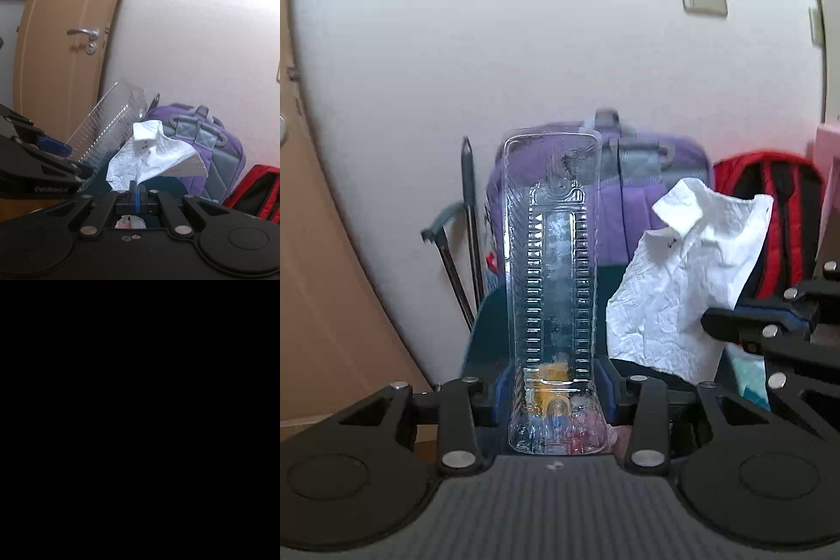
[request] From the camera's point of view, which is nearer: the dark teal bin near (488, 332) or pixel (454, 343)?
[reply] The dark teal bin near (488, 332).
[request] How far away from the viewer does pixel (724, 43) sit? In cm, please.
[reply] 38.5 cm.
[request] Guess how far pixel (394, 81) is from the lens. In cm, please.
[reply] 41.0 cm.
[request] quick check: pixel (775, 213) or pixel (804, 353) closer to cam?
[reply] Pixel (804, 353).
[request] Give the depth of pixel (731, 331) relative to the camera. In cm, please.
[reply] 13.3 cm.
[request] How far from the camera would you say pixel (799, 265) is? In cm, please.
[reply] 50.4 cm.
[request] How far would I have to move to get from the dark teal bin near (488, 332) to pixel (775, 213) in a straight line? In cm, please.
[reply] 52.1 cm.
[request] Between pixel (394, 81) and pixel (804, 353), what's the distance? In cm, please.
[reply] 59.9 cm.
